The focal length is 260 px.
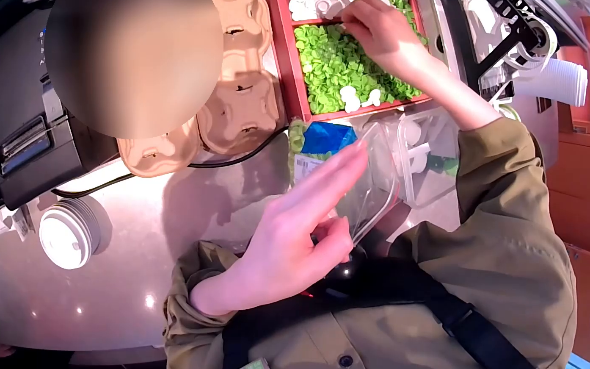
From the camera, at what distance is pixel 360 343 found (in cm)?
19.5

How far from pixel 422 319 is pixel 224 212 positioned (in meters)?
0.275

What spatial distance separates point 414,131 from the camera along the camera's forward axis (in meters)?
0.374

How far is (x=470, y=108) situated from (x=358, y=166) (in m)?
0.170

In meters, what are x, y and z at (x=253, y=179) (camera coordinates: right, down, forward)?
(-0.056, -0.007, 0.352)

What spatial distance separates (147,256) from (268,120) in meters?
0.253

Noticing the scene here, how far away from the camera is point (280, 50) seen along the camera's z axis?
31.0cm

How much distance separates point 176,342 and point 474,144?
44.2 centimetres

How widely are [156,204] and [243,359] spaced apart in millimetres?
220

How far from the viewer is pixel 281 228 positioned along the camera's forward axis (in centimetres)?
16.0

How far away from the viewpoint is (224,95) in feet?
0.843

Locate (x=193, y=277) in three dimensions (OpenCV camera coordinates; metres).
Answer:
(-0.131, 0.119, 0.301)

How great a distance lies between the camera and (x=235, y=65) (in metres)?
0.288

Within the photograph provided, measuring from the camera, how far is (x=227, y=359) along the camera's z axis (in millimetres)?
213

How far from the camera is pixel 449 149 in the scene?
0.361 metres

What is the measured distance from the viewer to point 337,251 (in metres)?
0.175

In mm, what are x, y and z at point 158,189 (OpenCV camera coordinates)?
(-180, 7, 310)
